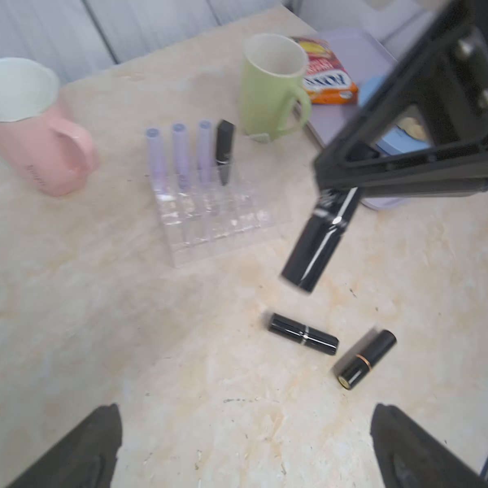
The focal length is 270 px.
Tell me the along-axis distance from the gripper's tips to the green mug at x=269, y=90. (Unit: mm) Return JSON. -> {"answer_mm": 326}
Lateral shift needed to align the end effector with the green mug at x=269, y=90 in mm? Return JSON. Count right as positive. -> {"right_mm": 39}
Does the end effector need a leftward or rightward shift to align with the pink mug at x=29, y=127? Return JSON. -> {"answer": "left"}
What's the z-distance of the pink mug at x=29, y=127 from the camera in mm? Return JSON. -> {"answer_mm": 242}
